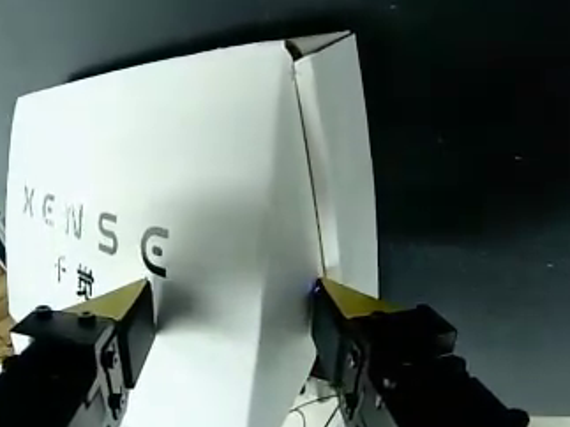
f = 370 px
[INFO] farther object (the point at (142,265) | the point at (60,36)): point at (60,36)
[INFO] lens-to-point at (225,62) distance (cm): 9.5
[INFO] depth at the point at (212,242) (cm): 10.6
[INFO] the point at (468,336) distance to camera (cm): 15.4
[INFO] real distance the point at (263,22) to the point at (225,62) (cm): 4.1
